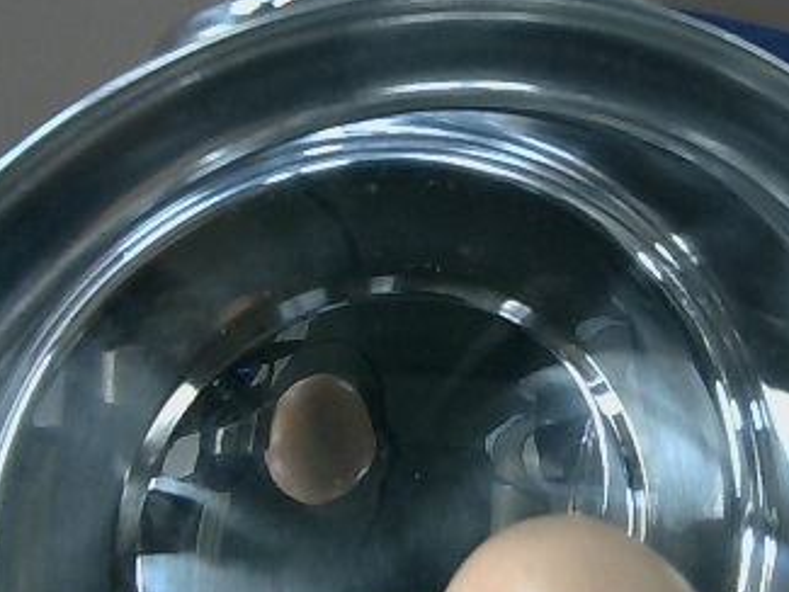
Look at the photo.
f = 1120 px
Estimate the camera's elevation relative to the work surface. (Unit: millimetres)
314
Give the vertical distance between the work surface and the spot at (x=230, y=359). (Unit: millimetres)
41
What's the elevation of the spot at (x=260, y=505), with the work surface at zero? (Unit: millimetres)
38
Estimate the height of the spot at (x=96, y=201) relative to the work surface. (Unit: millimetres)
122
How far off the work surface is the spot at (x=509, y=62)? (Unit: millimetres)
121
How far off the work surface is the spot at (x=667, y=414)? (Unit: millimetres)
53
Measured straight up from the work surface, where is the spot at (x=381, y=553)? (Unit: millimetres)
38
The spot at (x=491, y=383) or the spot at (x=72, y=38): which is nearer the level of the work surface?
spot at (x=72, y=38)
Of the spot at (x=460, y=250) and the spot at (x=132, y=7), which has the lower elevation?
spot at (x=132, y=7)
